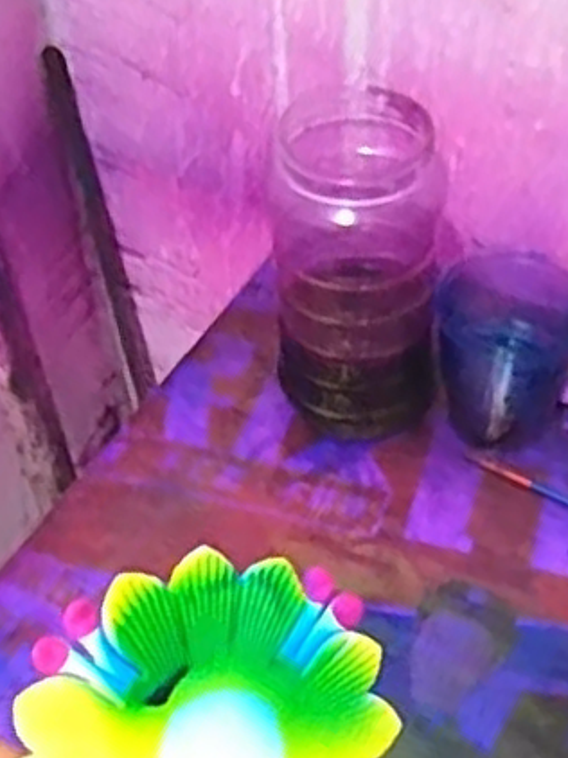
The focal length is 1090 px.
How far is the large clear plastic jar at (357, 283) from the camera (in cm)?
53.5
